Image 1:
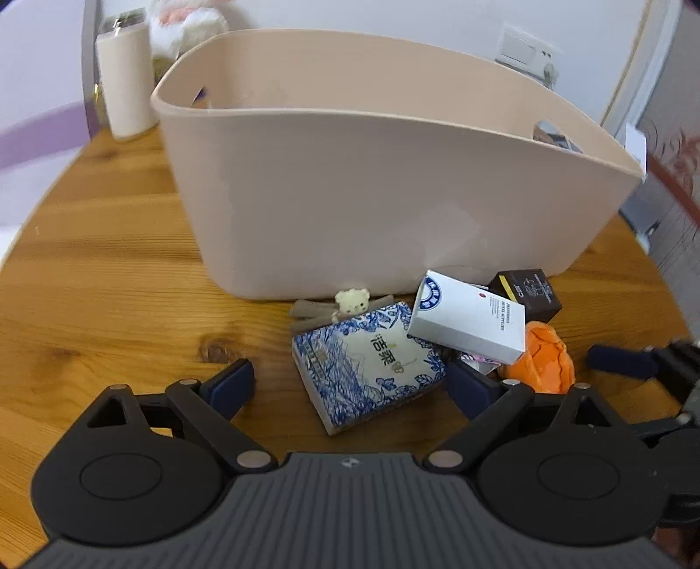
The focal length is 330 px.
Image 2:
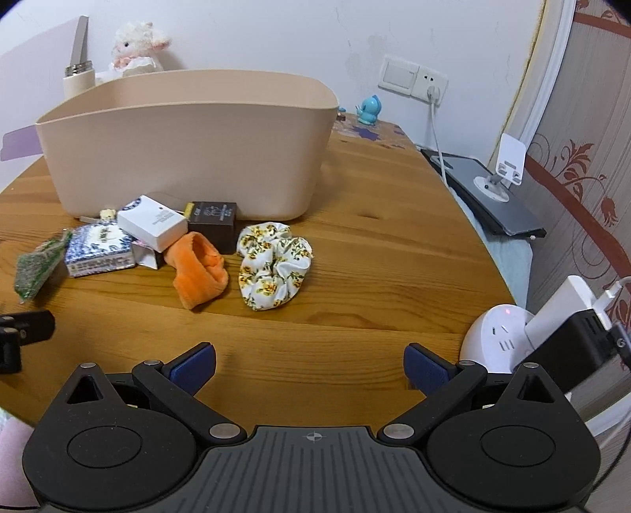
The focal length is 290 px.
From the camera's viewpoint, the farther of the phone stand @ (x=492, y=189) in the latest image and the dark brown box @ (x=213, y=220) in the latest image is the phone stand.
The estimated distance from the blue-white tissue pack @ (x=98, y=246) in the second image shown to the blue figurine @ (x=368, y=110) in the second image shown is 59.1 cm.
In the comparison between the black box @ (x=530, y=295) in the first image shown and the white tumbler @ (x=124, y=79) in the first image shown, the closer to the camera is the black box.
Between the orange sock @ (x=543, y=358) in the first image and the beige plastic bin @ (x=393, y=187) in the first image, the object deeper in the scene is the orange sock.
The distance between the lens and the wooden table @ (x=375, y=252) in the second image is 27.4 cm.
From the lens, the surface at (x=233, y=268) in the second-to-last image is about 14.8 cm away.
